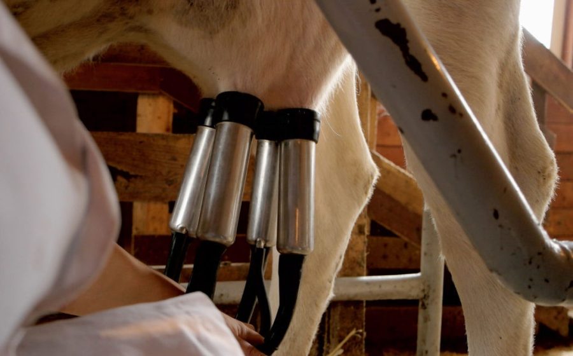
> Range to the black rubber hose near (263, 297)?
about 34.9 inches
